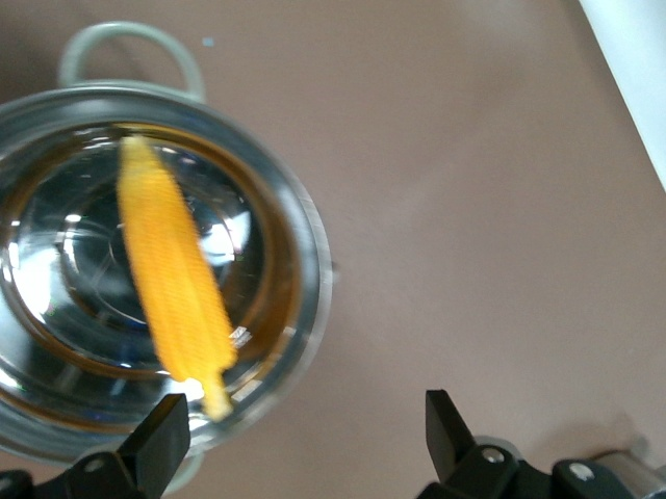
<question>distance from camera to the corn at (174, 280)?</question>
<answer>~25.9 centimetres</answer>
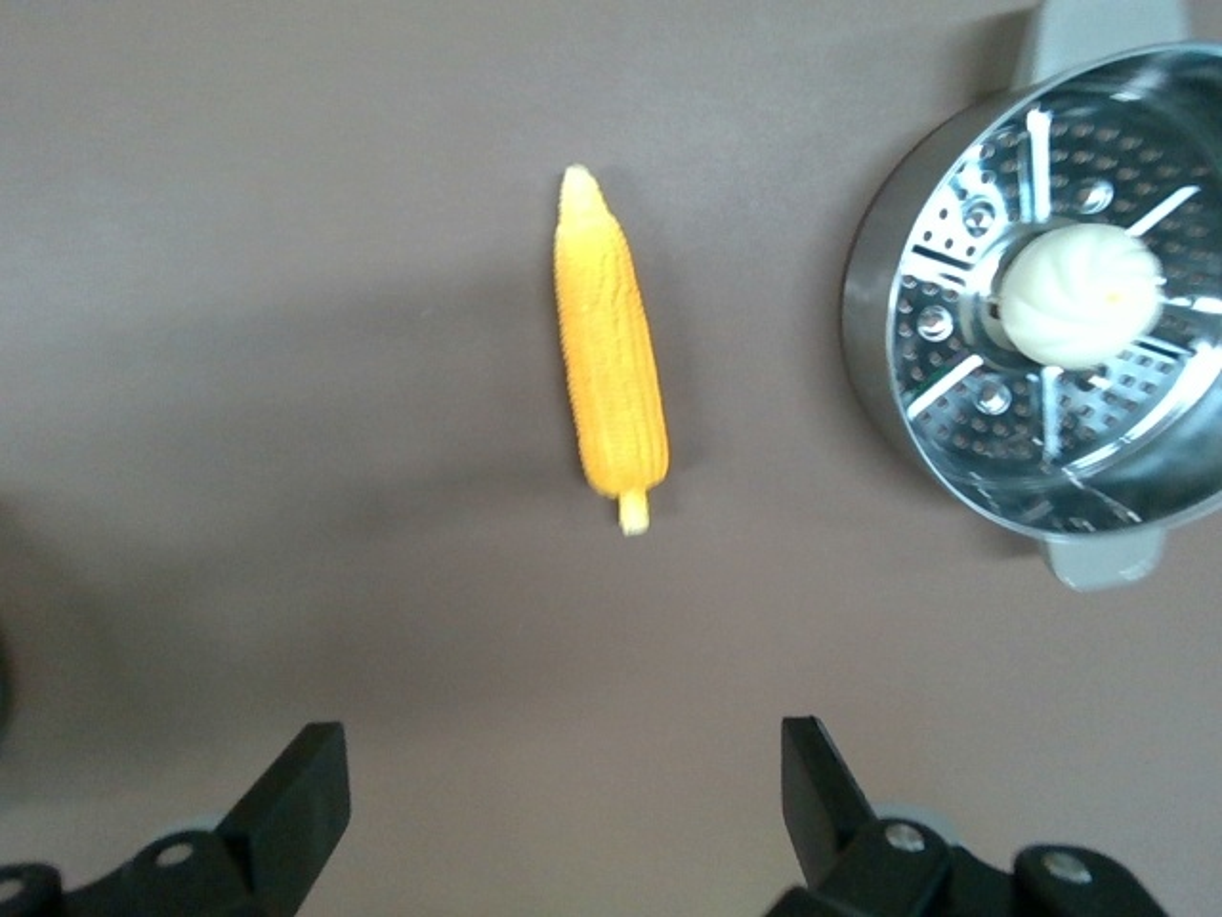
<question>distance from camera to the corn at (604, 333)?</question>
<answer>~40.8 centimetres</answer>
